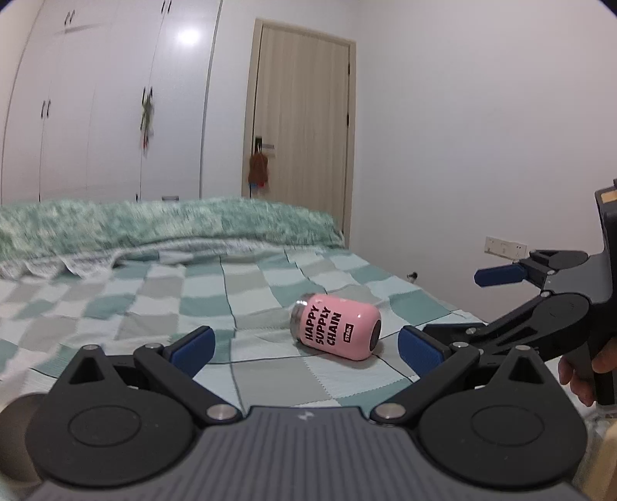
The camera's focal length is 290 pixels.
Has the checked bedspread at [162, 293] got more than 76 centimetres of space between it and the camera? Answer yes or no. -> No
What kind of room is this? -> It looks like a bedroom with a large bed, white cupboards and a wooden door.
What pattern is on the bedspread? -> Checked
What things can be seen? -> A pink object with dark lettering, a bed, white cupboards, a door, a wall socket plate, black gripper parts and part of a hand are in view.
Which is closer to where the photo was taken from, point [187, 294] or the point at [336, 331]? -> Comparing point [187, 294] and the point at [336, 331], the smaller distance from the camera belongs to the point at [336, 331].
